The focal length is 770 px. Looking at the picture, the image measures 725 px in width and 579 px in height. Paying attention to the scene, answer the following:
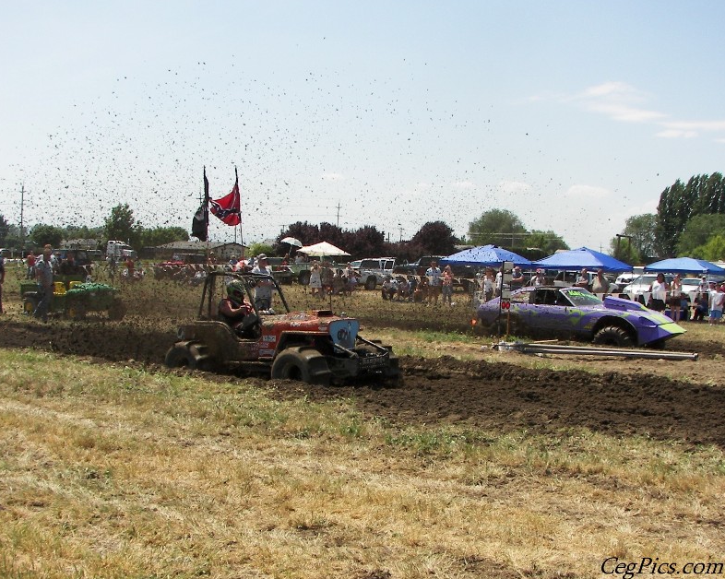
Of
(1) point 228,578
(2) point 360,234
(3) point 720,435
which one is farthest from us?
(2) point 360,234

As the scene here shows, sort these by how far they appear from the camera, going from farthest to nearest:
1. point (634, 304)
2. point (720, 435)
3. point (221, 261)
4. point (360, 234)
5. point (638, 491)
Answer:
point (360, 234) > point (221, 261) > point (634, 304) > point (720, 435) > point (638, 491)

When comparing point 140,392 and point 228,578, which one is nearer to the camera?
point 228,578

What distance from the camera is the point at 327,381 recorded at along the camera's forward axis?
34.3 feet

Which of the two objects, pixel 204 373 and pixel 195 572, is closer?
pixel 195 572

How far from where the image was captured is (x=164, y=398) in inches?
378

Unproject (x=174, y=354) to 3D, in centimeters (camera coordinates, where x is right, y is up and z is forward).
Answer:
(-299, -104, 1221)

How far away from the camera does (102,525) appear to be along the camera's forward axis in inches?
207

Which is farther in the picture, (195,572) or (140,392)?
(140,392)

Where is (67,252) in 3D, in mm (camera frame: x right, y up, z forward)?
(-8997, 1140, 23404)

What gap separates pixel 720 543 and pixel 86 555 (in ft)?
13.5

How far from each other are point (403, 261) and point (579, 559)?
2148 inches

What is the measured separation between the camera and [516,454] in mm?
7222

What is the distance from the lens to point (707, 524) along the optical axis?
550 centimetres

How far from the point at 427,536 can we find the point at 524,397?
538cm

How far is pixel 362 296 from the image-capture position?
107ft

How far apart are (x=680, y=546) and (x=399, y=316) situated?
18242mm

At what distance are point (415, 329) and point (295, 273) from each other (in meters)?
18.8

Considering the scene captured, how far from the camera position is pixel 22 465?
665cm

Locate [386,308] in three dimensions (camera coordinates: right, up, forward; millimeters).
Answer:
(844, -653, 26455)

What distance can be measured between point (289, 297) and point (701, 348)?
15344mm

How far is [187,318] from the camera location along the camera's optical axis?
52.4 feet

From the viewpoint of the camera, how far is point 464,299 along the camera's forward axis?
90.1 ft
